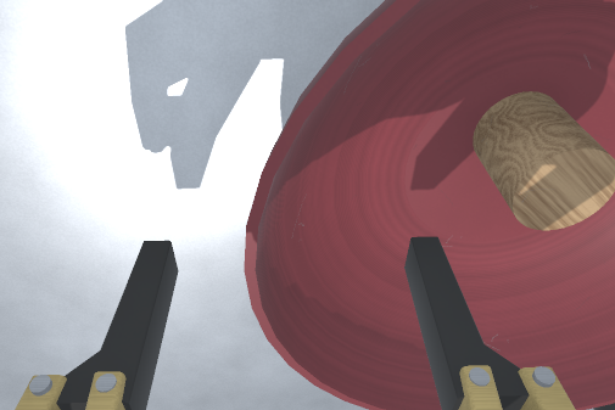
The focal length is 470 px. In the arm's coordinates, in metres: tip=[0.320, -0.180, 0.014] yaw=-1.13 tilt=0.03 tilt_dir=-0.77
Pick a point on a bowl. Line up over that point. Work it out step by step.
Bowl: at (435, 183)
Where the gripper would land: (291, 251)
Error right in the picture ≈ 0.053 m
Error up in the picture ≈ 0.006 m
Picture right, in the arm's axes = (cos(yaw), sin(yaw)) = (cos(-1.13), sin(-1.13)) = (0.427, -0.904)
Picture up, in the arm's axes = (-sin(yaw), cos(yaw)) = (0.904, 0.427)
Move = error right × picture right + error up × picture up = 0.053 × (0.427, -0.904) + 0.006 × (0.904, 0.427) = (0.028, -0.045) m
New position = tip + move = (0.320, -0.180) + (0.028, -0.045) = (0.348, -0.225) m
Length of the move = √(0.028² + (-0.045)²) = 0.053 m
Lined up to begin with (within 0.02 m)? 0.053 ≥ 0.02, so no
